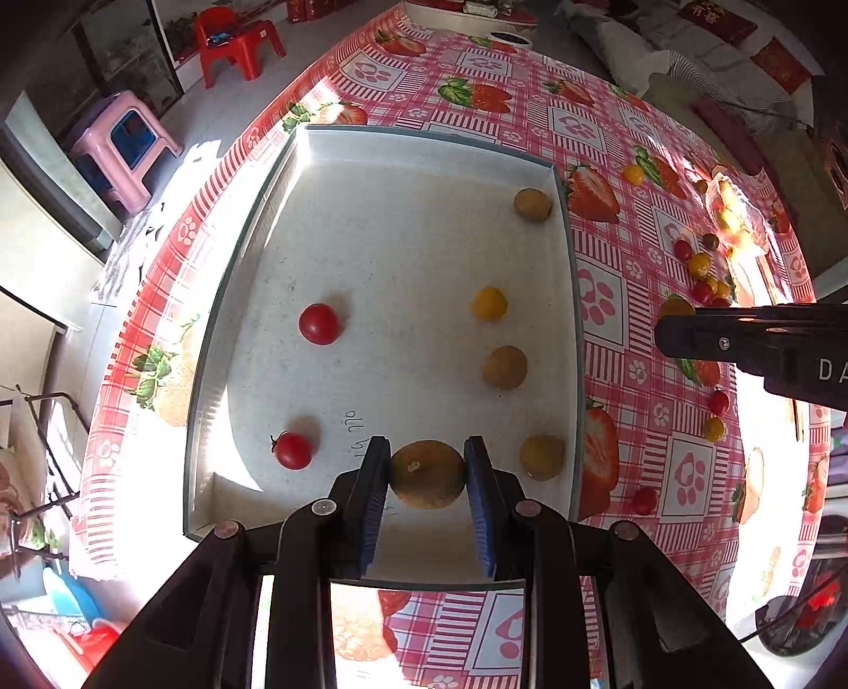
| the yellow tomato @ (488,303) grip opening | 0.9 inches |
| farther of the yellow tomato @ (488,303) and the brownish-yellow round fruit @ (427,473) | the yellow tomato |
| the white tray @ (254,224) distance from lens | 6.9 inches |
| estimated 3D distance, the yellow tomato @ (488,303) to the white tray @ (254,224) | 6.2 inches |
